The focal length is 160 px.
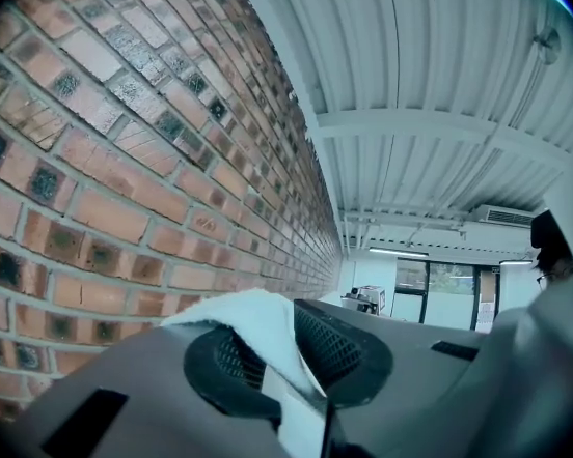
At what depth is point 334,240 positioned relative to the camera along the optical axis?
2.178 m

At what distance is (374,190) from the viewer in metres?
1.890

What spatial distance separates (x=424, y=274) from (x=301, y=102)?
459.8 centimetres

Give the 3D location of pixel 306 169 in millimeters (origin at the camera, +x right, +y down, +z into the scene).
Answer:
(114, -335, 844)

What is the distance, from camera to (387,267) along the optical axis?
3.407 m

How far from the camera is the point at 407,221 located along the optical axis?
6.571 ft

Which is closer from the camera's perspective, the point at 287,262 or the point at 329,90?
the point at 287,262

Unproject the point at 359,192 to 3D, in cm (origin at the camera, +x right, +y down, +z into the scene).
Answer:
(101.0, -50.6, 202.5)

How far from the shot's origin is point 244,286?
1.475 ft

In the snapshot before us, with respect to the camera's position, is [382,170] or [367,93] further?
[382,170]

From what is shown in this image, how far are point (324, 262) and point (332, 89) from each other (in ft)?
5.128

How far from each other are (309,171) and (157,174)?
81.6 cm

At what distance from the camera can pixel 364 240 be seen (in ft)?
10.360

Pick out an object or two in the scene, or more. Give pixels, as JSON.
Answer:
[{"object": "cloth", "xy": [266, 350]}]

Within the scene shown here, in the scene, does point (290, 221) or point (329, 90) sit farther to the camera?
point (329, 90)

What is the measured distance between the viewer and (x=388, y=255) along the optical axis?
3471mm

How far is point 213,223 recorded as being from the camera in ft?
1.090

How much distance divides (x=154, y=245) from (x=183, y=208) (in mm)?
85
